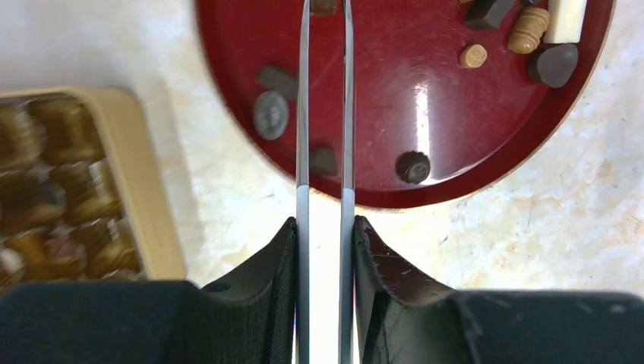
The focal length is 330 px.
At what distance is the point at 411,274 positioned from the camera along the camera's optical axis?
0.08 m

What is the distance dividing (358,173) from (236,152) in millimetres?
105

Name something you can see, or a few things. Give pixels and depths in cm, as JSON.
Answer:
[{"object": "gold box", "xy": [148, 189], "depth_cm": 24.3}]

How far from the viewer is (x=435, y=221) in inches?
12.16

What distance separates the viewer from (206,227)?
289 millimetres

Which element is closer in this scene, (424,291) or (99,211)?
(424,291)

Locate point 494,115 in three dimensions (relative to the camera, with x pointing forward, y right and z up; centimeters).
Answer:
(27.9, 14.3, 5.7)

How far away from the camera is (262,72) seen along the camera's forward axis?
0.23 m

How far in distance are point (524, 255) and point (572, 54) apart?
0.623ft

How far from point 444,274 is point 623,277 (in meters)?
0.20

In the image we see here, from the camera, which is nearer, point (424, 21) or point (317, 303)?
point (424, 21)

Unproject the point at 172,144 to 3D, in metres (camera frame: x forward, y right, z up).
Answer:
(0.265, -0.126, 0.031)

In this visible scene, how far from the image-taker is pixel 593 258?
33.9 centimetres

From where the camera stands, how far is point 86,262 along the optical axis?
24.1 centimetres

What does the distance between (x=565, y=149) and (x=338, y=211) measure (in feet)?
0.71

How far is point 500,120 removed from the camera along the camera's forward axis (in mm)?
281

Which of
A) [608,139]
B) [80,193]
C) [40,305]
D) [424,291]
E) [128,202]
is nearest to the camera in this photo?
[40,305]

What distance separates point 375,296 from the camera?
0.249 feet
